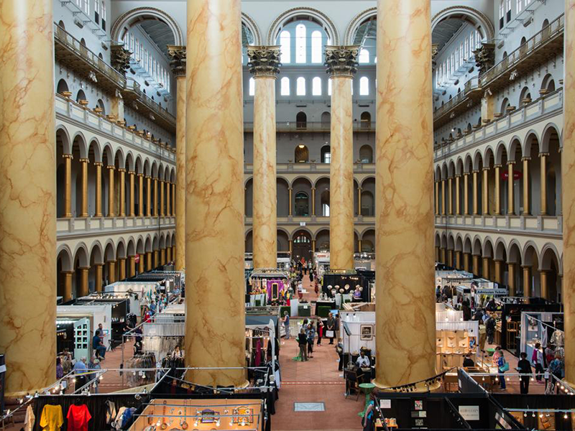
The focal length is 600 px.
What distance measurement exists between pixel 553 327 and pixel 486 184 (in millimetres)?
19842

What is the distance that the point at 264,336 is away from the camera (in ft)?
48.3

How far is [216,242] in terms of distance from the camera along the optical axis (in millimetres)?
9792

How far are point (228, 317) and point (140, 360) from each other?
6166mm

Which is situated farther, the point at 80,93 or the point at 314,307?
the point at 80,93

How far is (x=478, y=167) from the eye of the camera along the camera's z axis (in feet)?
122

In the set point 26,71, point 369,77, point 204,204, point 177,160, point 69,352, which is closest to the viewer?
point 204,204

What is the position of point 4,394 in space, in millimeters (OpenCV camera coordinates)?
(-5356, 3397, 11538)

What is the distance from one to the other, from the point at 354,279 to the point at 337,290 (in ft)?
3.01

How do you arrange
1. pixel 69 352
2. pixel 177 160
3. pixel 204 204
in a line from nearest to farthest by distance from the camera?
pixel 204 204, pixel 69 352, pixel 177 160

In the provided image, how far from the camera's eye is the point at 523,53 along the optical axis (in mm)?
31375

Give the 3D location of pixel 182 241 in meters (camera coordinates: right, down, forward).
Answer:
(-5.98, 1.49, 34.47)

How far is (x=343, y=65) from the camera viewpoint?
29.4 m

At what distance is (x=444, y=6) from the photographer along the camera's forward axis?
35.0 meters

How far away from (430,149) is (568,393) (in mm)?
5077

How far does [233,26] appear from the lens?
9.95 meters

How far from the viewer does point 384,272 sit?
9.73 m

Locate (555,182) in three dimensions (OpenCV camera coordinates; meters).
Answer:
(14.36, -1.79, 32.12)

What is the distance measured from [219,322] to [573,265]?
6.45m

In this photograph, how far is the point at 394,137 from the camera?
951 centimetres

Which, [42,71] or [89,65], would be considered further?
[89,65]

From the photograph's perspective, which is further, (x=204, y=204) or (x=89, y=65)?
(x=89, y=65)

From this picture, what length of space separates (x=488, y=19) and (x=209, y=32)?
32.2 m
